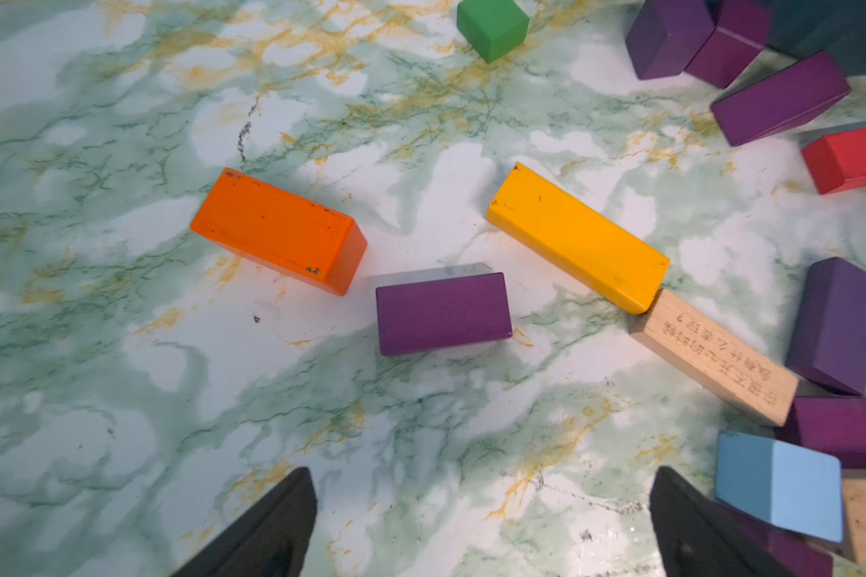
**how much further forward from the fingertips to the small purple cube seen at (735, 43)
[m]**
roughly 0.172 m

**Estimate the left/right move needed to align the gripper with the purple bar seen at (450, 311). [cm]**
1.1 cm to the left

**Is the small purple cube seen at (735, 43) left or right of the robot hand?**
right

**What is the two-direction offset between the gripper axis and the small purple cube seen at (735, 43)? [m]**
0.148 m to the right, 0.116 m up

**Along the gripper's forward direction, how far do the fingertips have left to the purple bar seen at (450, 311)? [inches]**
roughly 2.9 in

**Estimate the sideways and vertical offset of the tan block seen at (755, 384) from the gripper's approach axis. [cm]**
13.2 cm to the right, 2.3 cm down

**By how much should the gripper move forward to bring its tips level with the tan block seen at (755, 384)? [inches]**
roughly 2.5 in

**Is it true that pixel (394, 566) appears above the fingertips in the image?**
no

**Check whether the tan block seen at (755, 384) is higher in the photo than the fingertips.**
yes

